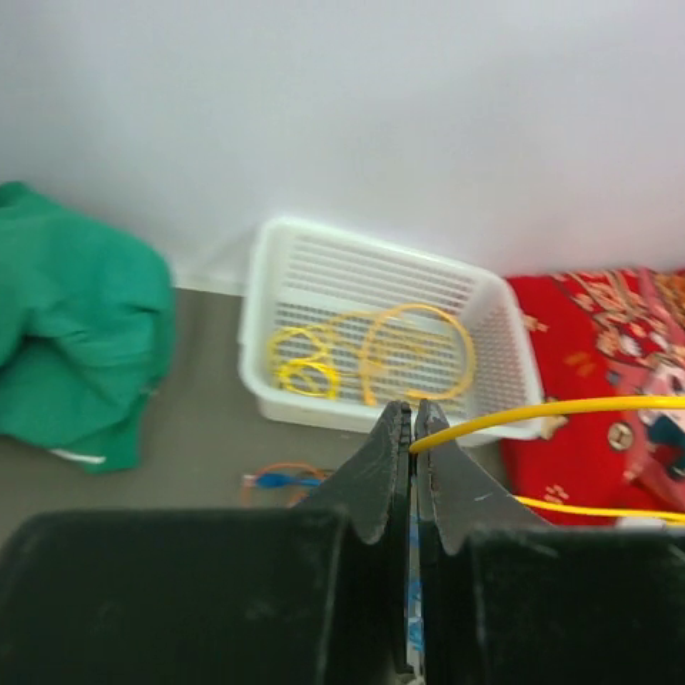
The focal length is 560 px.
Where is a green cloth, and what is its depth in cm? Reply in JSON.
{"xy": [63, 331], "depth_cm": 44.7}
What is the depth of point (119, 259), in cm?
51.8
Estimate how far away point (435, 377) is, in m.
0.758
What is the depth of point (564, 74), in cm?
58.6
